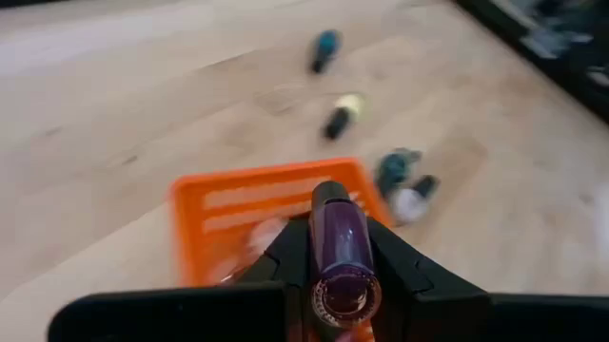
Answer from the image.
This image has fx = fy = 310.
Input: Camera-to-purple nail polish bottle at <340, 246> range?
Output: It's about 7.4 centimetres away.
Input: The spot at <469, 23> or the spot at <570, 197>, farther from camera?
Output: The spot at <469, 23> is deeper.
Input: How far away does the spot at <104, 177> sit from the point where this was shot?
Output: The spot at <104, 177> sits about 19.6 centimetres away.
